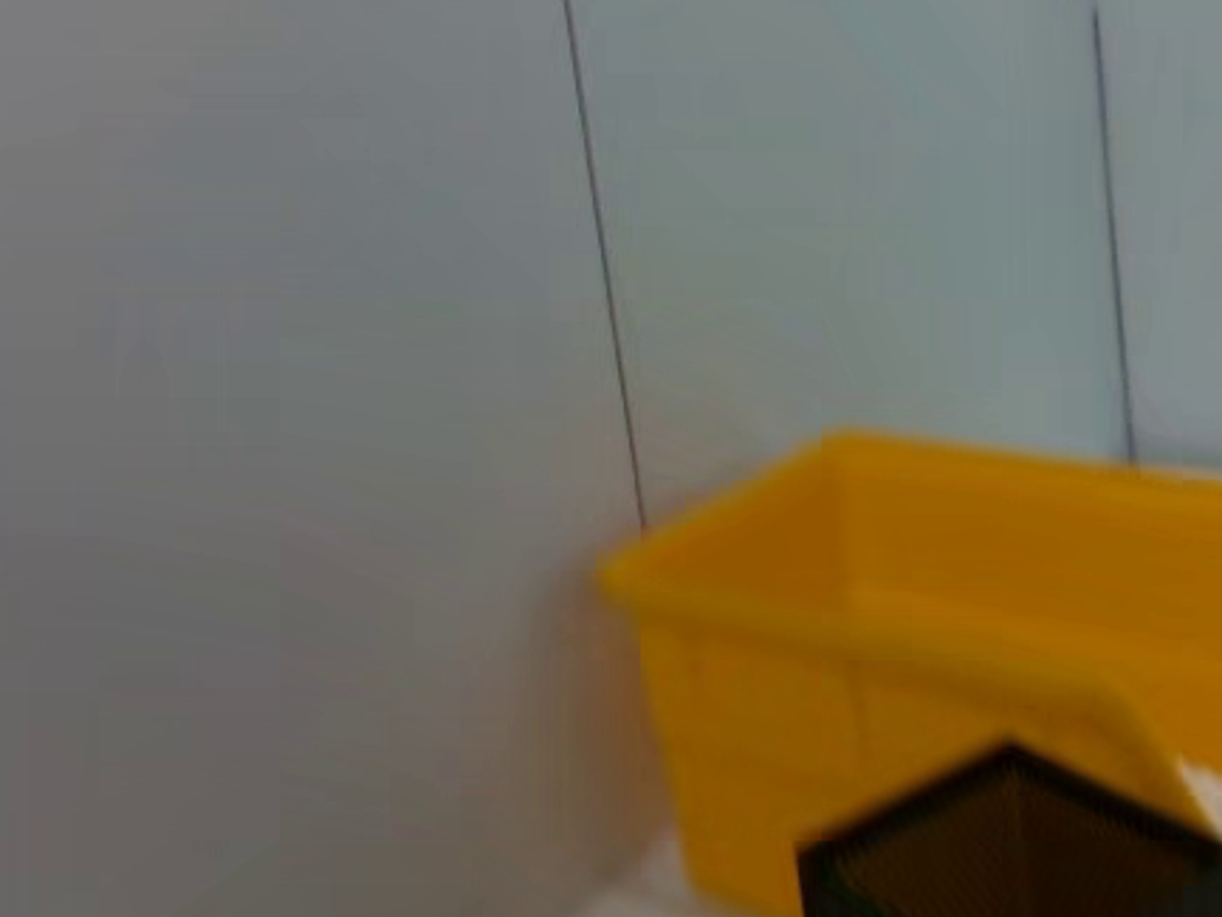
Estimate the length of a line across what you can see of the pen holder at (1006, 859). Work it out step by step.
Physical span: about 8.8 cm
Edges: (822, 836), (1214, 836)
Apparent span = 1214 - 822 = 392 px
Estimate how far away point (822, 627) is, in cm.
50.0
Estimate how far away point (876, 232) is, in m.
0.722
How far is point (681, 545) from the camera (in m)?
0.576
